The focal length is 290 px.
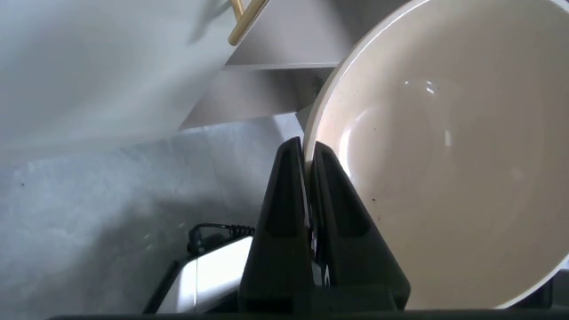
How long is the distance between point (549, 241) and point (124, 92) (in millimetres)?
414

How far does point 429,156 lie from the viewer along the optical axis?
0.530 ft

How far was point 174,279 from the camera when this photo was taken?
52.1 cm

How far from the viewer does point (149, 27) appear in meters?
0.25

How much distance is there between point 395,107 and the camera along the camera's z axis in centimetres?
15.1

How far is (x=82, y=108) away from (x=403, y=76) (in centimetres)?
38.3

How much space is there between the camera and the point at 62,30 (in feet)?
0.70

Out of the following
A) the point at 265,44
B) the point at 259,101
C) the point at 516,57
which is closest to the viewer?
the point at 516,57

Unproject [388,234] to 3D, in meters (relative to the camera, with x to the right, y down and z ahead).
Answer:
(0.058, 0.040, 0.159)

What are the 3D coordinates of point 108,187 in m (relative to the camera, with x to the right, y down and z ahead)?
(-0.415, 0.058, 0.668)

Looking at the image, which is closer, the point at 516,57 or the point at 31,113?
the point at 516,57

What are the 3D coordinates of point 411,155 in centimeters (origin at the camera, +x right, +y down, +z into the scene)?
(7.1, -0.4, 16.0)

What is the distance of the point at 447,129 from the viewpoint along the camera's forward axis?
0.16 meters

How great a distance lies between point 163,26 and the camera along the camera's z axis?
0.25 meters

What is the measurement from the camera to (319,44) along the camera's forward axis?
0.57 meters

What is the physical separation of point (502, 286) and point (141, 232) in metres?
0.73

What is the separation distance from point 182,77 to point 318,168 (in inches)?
12.82

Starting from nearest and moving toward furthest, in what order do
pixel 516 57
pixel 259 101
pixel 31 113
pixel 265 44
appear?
1. pixel 516 57
2. pixel 31 113
3. pixel 265 44
4. pixel 259 101

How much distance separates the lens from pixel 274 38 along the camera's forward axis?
1.677ft

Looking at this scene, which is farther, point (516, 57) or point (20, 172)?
point (20, 172)

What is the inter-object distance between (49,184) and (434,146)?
0.74 m

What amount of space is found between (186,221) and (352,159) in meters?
0.69
